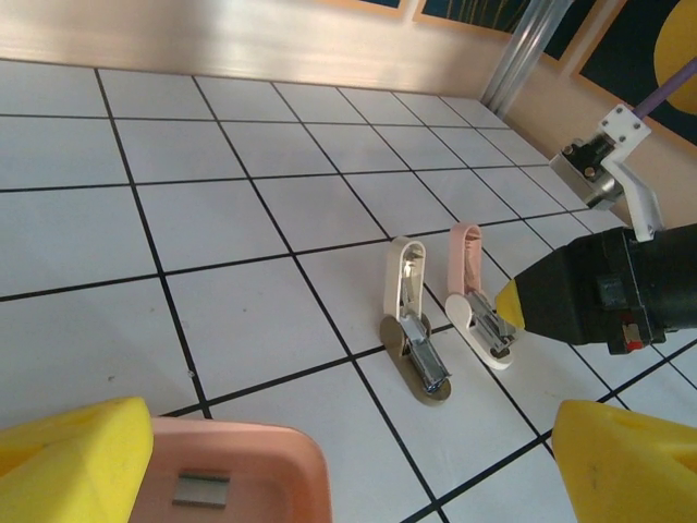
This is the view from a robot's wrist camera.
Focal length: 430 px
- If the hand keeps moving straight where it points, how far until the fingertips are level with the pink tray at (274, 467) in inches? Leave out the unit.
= 3.0
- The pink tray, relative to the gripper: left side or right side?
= left
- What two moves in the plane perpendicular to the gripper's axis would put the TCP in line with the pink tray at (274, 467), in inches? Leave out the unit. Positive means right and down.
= (-1.5, 4.5)
